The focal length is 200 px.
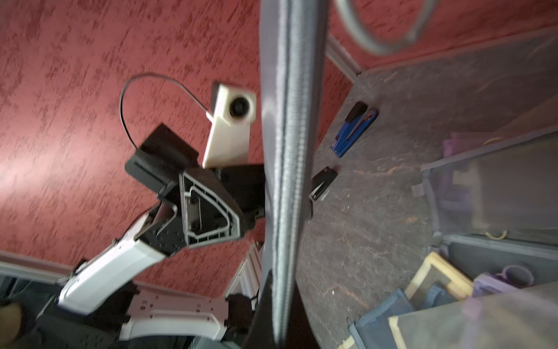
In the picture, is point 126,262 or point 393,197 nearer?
point 126,262

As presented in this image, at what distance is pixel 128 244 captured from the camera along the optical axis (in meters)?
0.265

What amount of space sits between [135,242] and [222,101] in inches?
8.58

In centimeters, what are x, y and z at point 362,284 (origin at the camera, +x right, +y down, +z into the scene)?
(17.0, 20.6, 38.2)

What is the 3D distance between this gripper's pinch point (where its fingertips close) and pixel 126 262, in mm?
287

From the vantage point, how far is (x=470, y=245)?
280 mm

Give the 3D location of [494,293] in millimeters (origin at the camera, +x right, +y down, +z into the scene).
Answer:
(260, 135, 231)

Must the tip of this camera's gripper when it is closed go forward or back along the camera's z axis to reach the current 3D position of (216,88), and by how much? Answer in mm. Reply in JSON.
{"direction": "forward", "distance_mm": 91}

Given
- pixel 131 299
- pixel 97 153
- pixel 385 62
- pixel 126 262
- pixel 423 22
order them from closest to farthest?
pixel 126 262 → pixel 131 299 → pixel 423 22 → pixel 97 153 → pixel 385 62

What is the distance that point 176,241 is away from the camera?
0.874 ft

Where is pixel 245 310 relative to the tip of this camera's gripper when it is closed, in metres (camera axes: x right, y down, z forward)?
(-0.074, 0.265, 0.380)

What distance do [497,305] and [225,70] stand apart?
0.713 metres

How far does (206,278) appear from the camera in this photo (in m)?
0.769

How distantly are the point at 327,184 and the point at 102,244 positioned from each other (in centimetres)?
72.5

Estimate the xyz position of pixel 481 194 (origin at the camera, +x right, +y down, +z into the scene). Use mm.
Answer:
(292, 30, 275)

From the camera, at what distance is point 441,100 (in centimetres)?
41.1

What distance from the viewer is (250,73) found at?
0.635 metres

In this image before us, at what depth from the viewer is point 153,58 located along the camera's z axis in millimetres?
541

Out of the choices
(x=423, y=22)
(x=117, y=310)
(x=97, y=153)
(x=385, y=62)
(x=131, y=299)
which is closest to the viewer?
(x=117, y=310)

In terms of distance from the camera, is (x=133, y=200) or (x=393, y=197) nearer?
(x=393, y=197)

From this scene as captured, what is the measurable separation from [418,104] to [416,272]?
1.122 feet

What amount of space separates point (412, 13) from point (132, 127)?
76.4cm

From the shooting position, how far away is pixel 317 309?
43.7cm

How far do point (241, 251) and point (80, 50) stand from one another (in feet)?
2.459

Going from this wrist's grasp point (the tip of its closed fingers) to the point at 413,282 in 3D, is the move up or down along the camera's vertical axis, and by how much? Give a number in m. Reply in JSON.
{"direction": "down", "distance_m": 0.114}

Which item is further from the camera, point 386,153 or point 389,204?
point 386,153

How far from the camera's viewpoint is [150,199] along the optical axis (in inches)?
24.86
